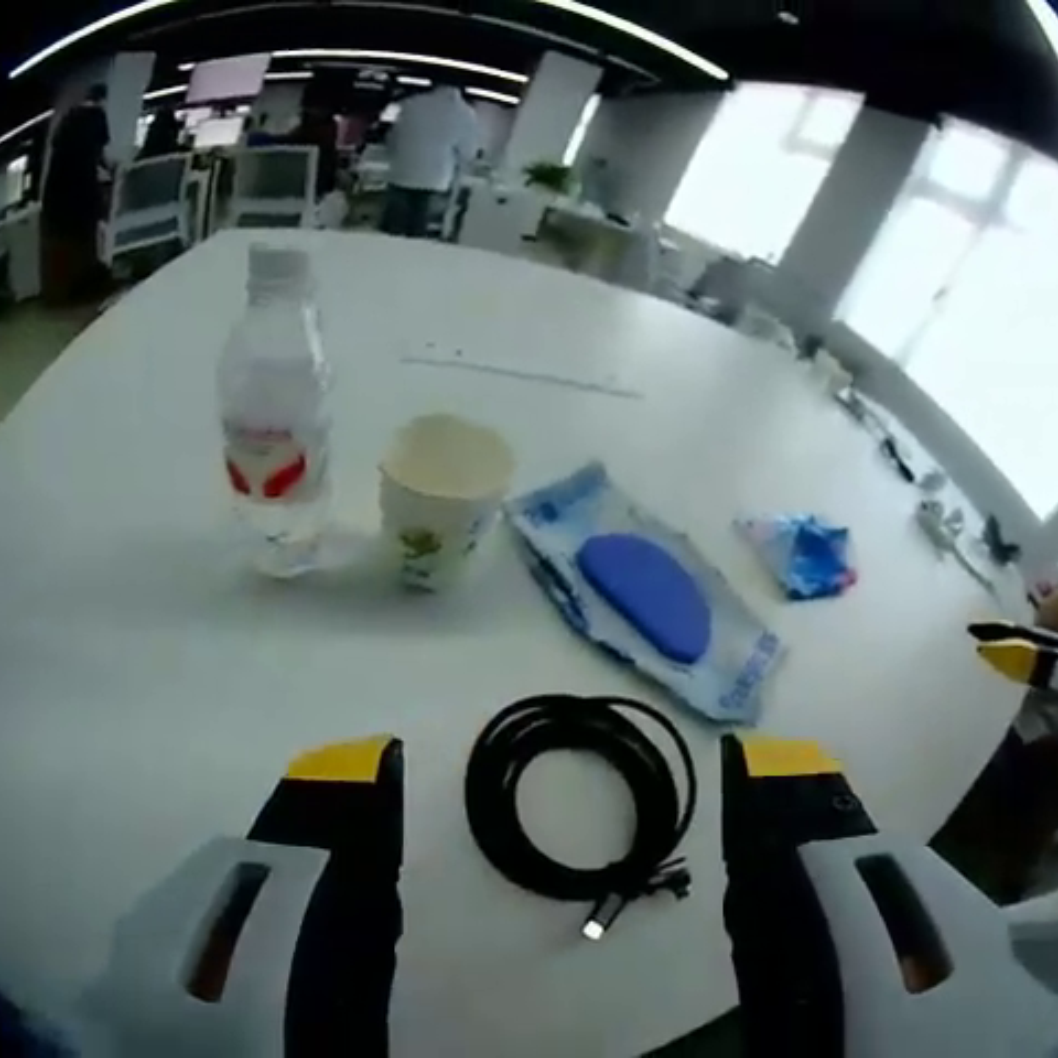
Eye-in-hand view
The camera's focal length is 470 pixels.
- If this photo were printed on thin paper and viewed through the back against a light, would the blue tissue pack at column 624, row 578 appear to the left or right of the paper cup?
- left
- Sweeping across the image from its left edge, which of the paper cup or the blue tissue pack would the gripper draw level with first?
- the paper cup
